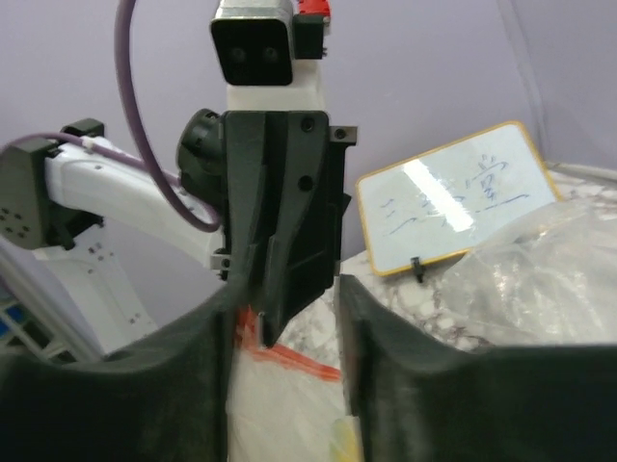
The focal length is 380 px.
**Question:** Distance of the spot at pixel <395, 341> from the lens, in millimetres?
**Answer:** 80

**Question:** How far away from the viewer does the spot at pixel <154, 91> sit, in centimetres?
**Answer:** 65.1

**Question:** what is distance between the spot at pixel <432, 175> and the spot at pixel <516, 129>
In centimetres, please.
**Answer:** 15.2

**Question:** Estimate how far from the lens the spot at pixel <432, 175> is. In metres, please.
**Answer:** 0.664

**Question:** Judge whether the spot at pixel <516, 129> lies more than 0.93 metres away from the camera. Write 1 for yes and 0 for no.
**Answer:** 0

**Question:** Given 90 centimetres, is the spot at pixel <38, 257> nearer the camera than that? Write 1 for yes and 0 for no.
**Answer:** 1

